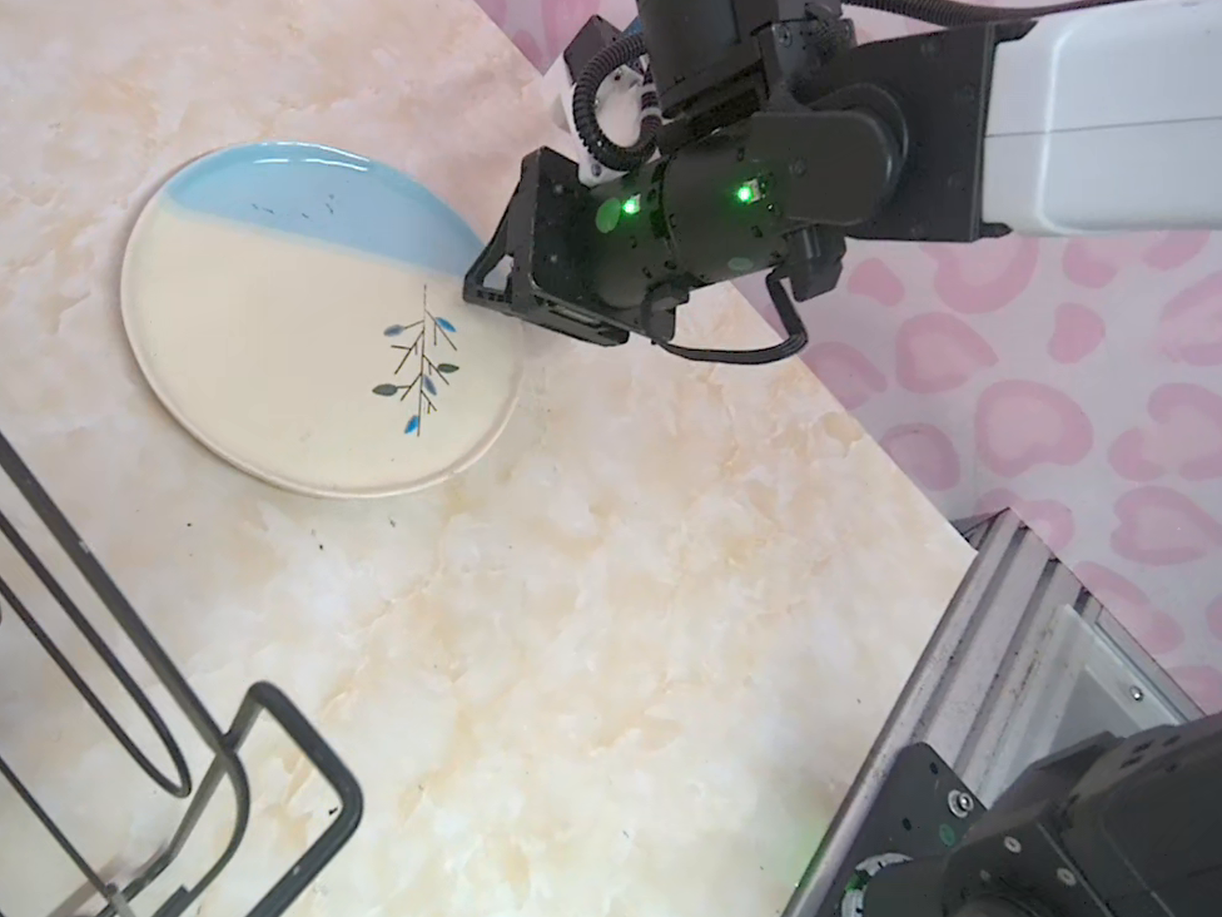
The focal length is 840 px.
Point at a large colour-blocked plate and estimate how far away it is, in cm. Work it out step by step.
Pixel: (311, 343)
Edge pixels: (126, 256), (516, 387)
Span in the image = sqrt((516 - 126)^2 + (387 - 256)^2) = 411 px
Real span ≈ 21.0 cm
Distance = focal length * real span / span in the image = 840 * 21.0 / 411 = 42.9 cm
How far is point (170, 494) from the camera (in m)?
0.38
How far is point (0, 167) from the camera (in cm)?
41.5
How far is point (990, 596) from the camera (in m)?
0.56
